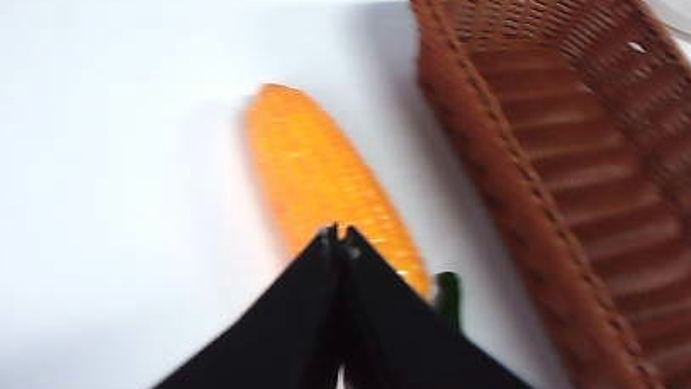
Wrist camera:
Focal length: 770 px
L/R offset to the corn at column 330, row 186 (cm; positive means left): +0.4
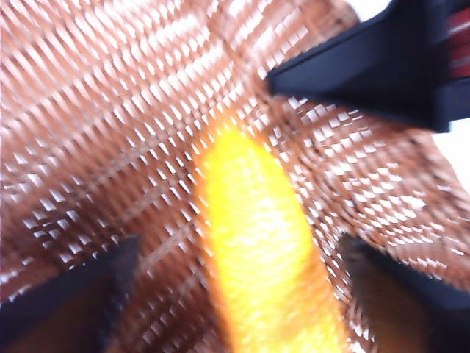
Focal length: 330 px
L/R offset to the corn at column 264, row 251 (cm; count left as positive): -0.7
